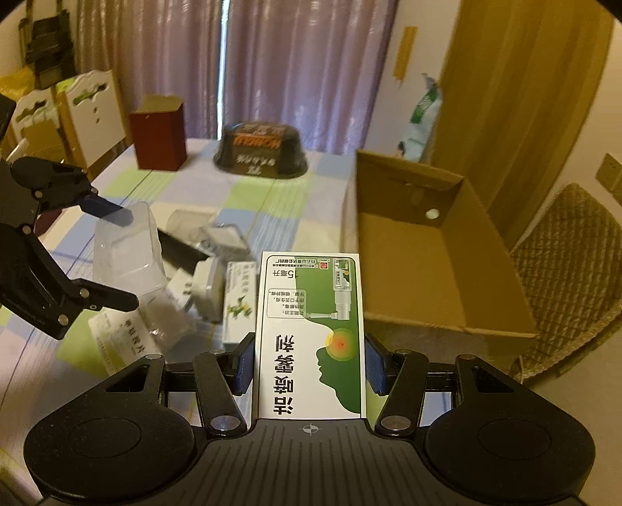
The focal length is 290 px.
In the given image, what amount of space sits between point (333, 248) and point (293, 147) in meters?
0.246

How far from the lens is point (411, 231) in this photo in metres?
0.525

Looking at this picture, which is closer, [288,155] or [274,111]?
[288,155]

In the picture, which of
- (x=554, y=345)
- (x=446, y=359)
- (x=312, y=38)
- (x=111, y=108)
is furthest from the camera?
(x=312, y=38)

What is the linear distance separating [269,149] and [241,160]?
6.4 centimetres

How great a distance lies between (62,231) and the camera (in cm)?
40.6

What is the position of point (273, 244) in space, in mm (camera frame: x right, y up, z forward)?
(-58, 40, 454)

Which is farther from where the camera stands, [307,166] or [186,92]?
[186,92]

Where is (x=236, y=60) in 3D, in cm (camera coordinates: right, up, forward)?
(-37.4, 106.8, 117.5)

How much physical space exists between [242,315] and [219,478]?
0.300 metres

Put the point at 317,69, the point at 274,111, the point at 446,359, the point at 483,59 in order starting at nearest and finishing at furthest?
the point at 446,359 → the point at 483,59 → the point at 317,69 → the point at 274,111

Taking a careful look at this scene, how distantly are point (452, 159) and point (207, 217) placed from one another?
63.4cm

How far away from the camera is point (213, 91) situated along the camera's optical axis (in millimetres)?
1279

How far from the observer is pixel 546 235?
0.629 m

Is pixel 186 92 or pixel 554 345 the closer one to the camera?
pixel 554 345

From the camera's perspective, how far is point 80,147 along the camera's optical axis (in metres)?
0.806

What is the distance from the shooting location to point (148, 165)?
1.792 ft

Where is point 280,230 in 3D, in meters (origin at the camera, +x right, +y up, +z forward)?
(-0.048, 0.066, 0.480)

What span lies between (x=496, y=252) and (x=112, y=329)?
50.5 cm

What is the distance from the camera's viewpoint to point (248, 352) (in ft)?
0.383

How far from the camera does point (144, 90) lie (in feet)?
4.032

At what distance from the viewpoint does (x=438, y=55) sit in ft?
1.720

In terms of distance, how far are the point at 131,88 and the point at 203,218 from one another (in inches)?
59.71
